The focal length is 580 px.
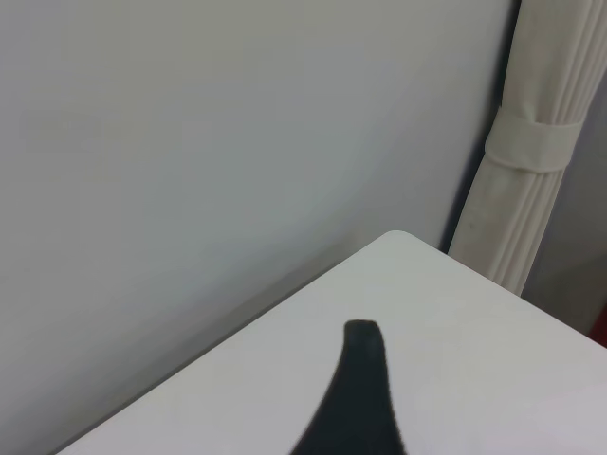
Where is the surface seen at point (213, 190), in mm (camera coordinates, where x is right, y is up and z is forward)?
(-115, 53, 693)

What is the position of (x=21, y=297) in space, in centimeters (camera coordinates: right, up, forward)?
(-27.2, -5.9, 55.3)

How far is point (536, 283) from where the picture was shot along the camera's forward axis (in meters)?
1.78

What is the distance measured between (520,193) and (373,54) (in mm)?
675

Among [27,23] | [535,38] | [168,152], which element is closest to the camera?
[27,23]

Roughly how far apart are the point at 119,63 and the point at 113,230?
17.4 centimetres

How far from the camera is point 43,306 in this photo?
1.897 feet

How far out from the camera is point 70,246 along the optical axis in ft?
1.87

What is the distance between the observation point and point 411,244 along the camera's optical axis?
91.8 centimetres

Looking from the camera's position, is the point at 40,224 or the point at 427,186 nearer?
the point at 40,224

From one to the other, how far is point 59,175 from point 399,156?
2.175 feet

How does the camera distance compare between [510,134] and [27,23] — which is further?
[510,134]

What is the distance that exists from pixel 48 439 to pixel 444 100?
0.85 metres

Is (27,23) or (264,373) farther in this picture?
(264,373)

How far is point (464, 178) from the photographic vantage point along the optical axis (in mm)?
1398

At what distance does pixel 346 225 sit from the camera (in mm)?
1019

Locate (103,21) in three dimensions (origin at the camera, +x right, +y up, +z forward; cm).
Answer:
(-17.0, 17.6, 48.4)

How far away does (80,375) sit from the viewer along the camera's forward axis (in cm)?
66.7

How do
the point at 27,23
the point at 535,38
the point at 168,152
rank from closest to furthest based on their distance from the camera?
the point at 27,23, the point at 168,152, the point at 535,38

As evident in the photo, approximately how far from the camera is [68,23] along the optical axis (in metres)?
0.46

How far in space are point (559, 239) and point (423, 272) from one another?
3.175 feet

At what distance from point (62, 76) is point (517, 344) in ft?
2.00

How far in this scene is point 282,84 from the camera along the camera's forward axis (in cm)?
70.0
